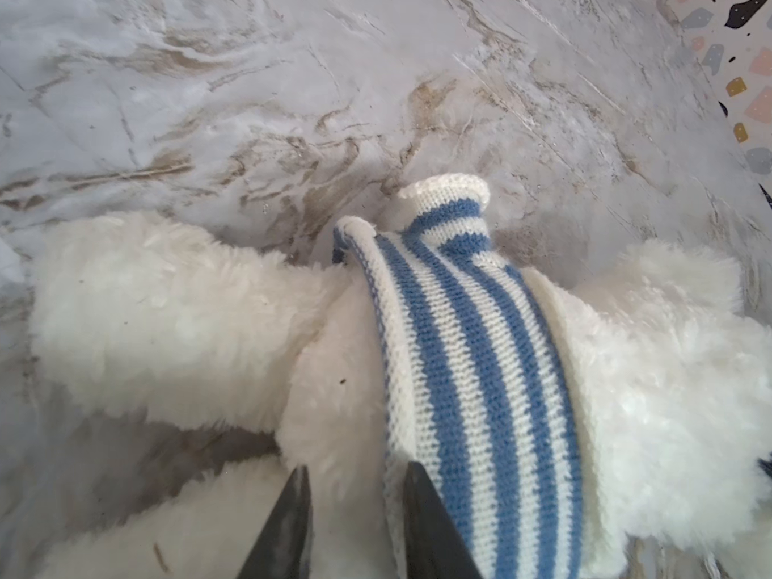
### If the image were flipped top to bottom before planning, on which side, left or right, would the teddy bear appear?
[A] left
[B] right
B

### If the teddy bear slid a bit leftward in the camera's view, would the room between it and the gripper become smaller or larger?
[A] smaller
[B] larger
A

